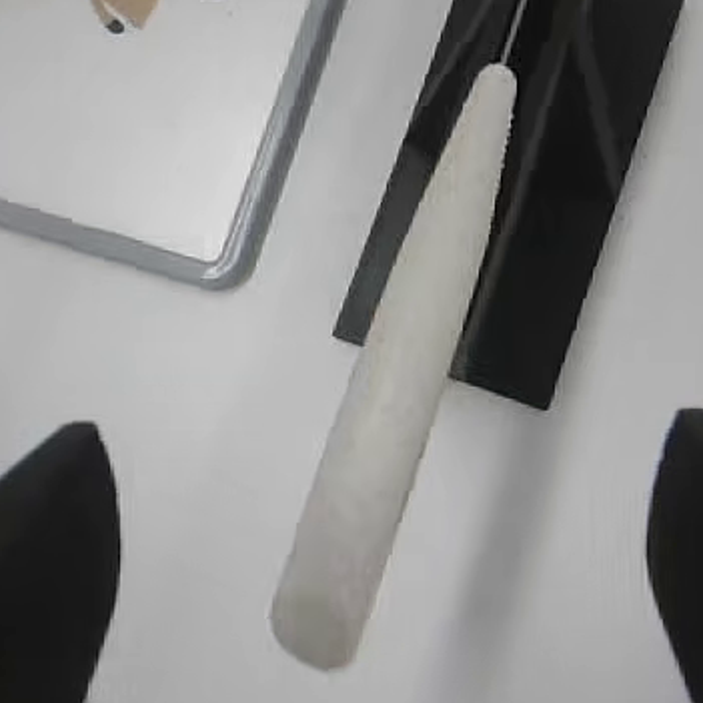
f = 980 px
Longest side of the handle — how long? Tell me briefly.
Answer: Approximately 5.1 in.
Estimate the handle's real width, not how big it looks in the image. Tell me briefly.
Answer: 0.7 in or so.
